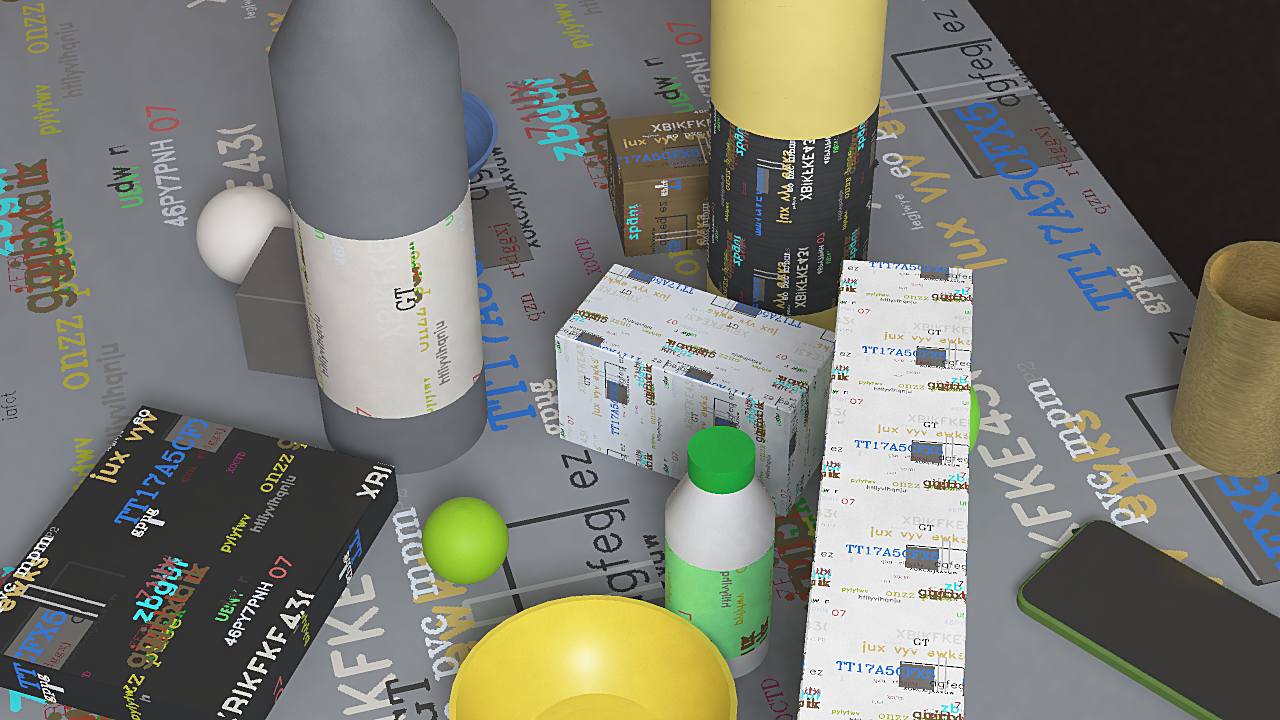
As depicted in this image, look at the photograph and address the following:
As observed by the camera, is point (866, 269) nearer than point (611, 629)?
Yes

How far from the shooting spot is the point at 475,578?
0.996 m

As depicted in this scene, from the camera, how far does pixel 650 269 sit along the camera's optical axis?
3.935 feet

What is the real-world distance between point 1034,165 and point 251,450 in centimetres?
52.4

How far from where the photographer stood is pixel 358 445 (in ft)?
3.497

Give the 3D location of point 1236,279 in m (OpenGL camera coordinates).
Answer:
(0.308, 0.042, -1.059)

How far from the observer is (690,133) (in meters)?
1.209

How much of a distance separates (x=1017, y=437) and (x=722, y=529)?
9.78 inches

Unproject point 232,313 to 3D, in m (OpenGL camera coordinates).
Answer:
(-0.233, 0.027, -1.173)

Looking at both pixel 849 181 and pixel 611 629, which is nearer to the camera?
pixel 611 629

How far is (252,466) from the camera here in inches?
41.00

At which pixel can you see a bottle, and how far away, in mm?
(722, 547), 908 mm

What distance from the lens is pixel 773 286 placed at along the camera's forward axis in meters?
1.093

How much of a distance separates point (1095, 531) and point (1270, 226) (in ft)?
1.935

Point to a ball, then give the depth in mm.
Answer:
(465, 540), 986 mm

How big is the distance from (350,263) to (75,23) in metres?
0.527

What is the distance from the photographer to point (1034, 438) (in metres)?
1.089

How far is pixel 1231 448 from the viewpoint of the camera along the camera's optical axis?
105.5 centimetres
